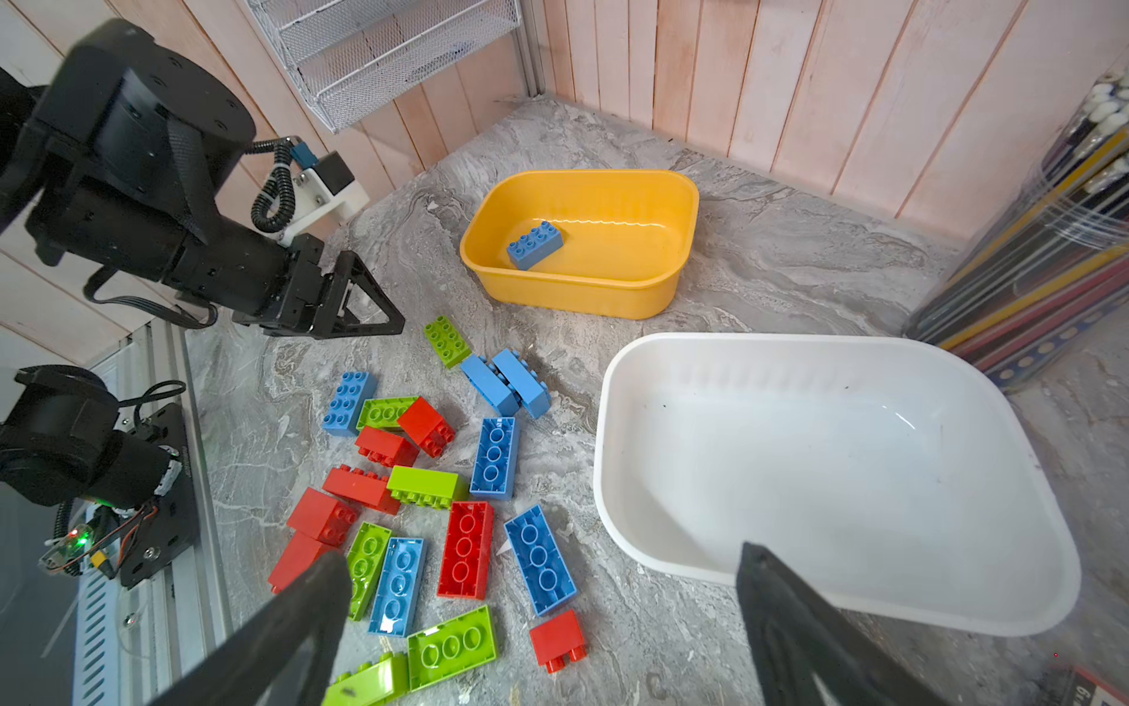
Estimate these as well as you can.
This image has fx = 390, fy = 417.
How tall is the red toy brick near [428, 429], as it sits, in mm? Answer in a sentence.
It's 32 millimetres tall.
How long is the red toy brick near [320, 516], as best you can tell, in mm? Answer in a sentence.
It measures roughly 48 millimetres.
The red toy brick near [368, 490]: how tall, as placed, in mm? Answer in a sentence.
I'd say 30 millimetres.
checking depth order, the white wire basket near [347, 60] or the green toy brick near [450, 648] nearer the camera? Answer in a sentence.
The green toy brick is in front.
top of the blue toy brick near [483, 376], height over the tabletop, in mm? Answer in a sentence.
Its top is 30 millimetres up.
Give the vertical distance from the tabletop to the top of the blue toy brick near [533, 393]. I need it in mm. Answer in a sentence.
Its top is 31 millimetres up.
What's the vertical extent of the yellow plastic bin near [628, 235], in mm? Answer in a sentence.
Its top is 65 millimetres up.
